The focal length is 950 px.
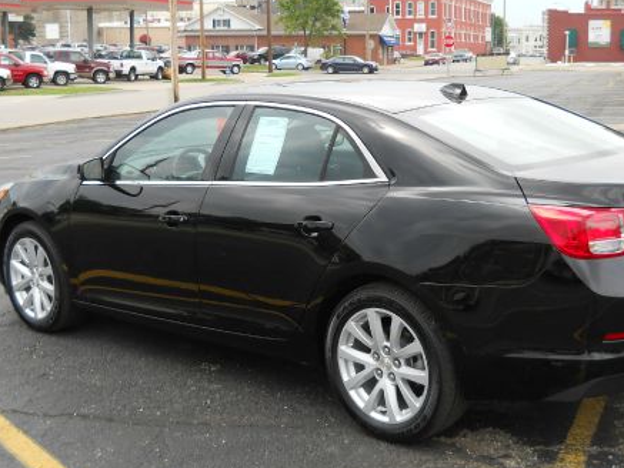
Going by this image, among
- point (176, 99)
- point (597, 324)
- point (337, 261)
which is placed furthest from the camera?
point (176, 99)

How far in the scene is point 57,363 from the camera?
5.42 m

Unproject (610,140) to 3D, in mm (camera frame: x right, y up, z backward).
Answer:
(1533, 481, -4799)

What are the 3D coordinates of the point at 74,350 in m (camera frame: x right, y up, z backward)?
(-1.39, -0.68, -5.65)

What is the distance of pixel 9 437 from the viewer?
4.39 m

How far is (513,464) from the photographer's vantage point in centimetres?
390

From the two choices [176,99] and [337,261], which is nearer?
[337,261]

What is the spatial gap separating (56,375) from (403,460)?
7.07 feet

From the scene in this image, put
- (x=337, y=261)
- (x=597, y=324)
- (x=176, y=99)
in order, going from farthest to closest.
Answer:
(x=176, y=99) → (x=337, y=261) → (x=597, y=324)

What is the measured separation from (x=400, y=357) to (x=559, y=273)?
32.2 inches

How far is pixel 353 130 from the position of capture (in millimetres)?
4366

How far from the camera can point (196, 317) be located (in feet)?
16.0

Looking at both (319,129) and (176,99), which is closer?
(319,129)

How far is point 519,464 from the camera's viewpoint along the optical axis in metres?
3.89

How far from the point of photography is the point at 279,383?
4986mm

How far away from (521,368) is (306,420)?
119 cm

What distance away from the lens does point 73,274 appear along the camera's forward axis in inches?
221

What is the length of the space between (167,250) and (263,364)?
87cm

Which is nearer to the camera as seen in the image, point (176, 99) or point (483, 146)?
point (483, 146)

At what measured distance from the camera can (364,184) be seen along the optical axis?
4.20m

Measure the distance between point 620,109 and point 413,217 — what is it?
24.9 meters

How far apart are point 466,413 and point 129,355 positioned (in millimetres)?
2076

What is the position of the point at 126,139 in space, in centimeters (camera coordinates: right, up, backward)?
(-106, 54, -548)
